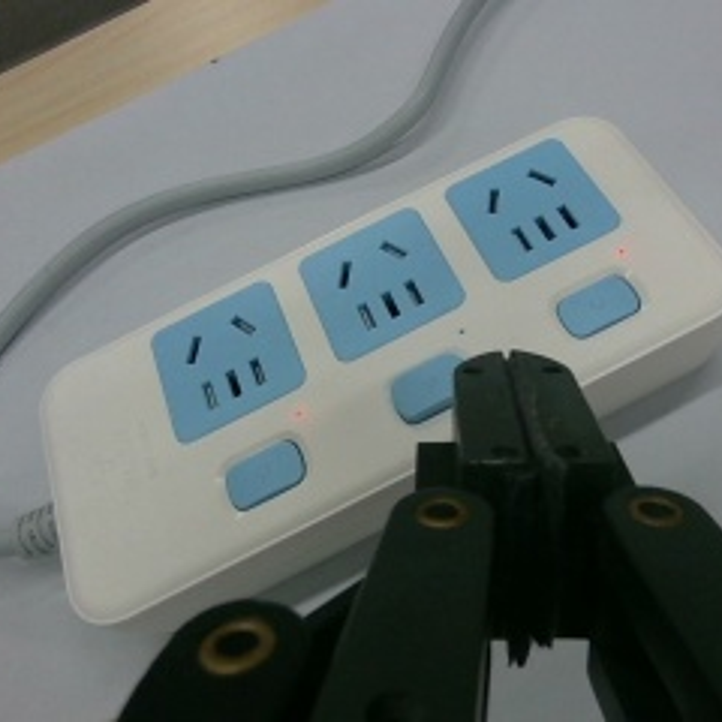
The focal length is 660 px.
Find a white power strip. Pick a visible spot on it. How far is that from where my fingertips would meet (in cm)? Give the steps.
Where the fingertips would meet: at (510, 404), depth ≈ 11.4 cm
White power strip: at (389, 362), depth ≈ 15.1 cm
Forward = object depth − fingertip depth = 15.1 − 11.4 = 3.7 cm
Right of the fingertips ≈ -2.5 cm
Down from the fingertips ≈ -0.7 cm
Total distance = √(forward² + right² + down²) = √(3.7² + (-2.5)² + (-0.7)²) = 4.5 cm
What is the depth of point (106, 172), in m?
0.241
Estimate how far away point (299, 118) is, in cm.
23.5
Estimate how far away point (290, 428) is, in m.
0.148
